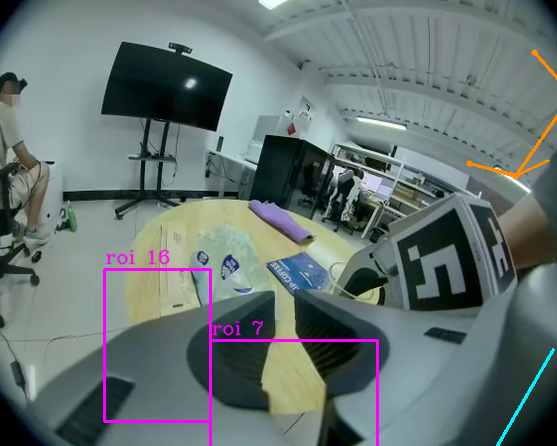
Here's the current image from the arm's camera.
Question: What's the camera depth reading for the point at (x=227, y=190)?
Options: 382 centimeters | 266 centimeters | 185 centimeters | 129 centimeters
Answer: 382 centimeters

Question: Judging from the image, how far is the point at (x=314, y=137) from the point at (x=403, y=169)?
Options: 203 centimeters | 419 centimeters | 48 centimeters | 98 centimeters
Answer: 419 centimeters

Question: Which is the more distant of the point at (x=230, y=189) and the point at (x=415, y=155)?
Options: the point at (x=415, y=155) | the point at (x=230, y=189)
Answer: the point at (x=415, y=155)

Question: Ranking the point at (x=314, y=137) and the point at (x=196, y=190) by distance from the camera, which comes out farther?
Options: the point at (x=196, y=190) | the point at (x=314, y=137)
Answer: the point at (x=314, y=137)

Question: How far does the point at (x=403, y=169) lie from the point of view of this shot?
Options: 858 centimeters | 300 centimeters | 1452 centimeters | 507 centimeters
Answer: 507 centimeters

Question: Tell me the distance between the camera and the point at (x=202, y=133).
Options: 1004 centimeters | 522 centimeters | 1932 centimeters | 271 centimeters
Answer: 271 centimeters

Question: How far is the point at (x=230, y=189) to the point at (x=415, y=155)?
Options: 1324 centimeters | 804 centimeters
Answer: 804 centimeters

